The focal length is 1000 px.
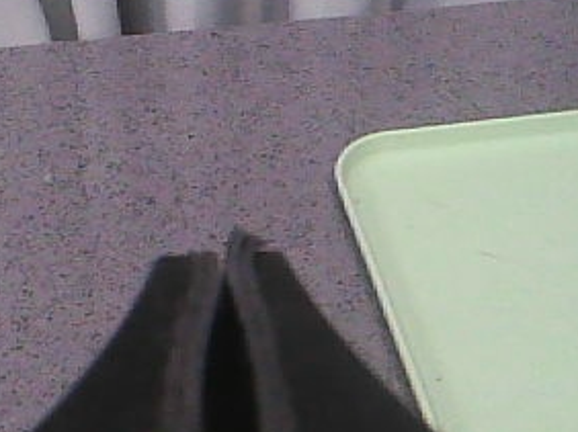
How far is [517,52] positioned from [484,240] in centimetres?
17.5

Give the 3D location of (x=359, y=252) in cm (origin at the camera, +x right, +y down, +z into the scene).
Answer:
(3.3, 1.7, 48.1)

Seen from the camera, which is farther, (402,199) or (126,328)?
(402,199)

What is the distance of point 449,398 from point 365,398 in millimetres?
342

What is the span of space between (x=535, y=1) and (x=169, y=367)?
0.613 metres

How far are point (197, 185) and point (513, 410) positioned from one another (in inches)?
7.48

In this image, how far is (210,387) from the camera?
0.115 meters

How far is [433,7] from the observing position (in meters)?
0.671

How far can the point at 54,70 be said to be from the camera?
1.941ft

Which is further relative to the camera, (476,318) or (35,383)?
(476,318)

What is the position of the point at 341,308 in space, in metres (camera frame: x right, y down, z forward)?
(0.023, 0.040, 0.457)

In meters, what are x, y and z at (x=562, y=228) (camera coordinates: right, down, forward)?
(0.128, 0.005, 0.490)

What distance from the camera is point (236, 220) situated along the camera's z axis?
0.497 meters

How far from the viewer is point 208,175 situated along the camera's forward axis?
20.59 inches

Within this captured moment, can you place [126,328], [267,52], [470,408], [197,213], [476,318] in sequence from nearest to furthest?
1. [126,328]
2. [470,408]
3. [476,318]
4. [197,213]
5. [267,52]

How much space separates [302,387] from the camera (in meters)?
0.088

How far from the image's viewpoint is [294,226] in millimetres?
495

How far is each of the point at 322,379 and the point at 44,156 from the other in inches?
18.26

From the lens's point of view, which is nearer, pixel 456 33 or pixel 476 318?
pixel 476 318

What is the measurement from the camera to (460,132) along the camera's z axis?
1.754 feet

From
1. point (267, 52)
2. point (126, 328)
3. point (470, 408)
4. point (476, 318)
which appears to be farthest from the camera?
point (267, 52)

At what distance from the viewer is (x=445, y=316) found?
0.451m

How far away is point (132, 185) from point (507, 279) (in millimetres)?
189
